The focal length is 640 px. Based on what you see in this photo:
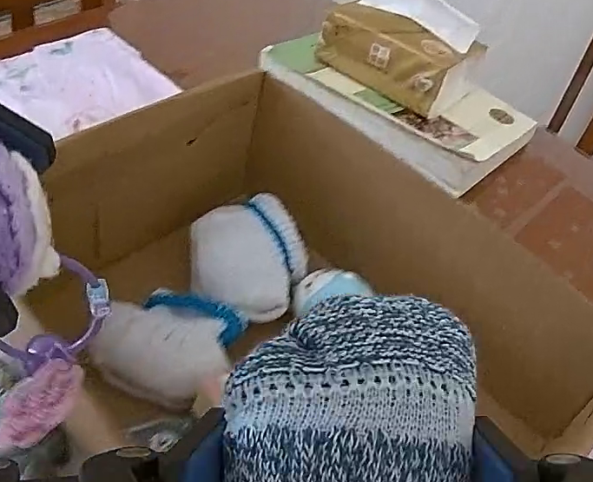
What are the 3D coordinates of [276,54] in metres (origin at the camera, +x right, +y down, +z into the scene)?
(-0.021, -0.177, 0.598)

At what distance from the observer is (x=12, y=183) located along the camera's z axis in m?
0.141

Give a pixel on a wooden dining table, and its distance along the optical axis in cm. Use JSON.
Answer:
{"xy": [555, 212], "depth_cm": 54.6}

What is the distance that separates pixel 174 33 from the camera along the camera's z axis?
0.641 metres

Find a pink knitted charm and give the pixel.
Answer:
[38, 403]

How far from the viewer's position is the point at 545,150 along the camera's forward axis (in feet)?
2.020

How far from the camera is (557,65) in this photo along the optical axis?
1242mm

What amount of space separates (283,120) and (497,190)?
234mm

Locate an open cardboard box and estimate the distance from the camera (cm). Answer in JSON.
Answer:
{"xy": [338, 168], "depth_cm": 39.7}

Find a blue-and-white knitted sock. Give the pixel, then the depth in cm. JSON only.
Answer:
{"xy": [346, 429], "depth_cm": 11.9}

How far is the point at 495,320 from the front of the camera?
1.168 feet

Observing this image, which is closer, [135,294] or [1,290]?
[1,290]

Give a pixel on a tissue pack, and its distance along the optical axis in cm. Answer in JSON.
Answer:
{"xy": [398, 51], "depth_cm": 54.5}

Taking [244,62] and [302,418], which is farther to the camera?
[244,62]

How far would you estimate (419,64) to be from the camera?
53.7 cm

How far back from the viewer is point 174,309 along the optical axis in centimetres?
35.7

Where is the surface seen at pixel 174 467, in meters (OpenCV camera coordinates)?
(-0.020, 0.035, 0.095)

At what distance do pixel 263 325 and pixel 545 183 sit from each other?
0.333m

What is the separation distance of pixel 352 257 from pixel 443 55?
229 mm

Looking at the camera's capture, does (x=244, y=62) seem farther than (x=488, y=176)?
Yes

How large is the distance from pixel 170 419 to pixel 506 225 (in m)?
0.325

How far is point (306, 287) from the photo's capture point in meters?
0.375
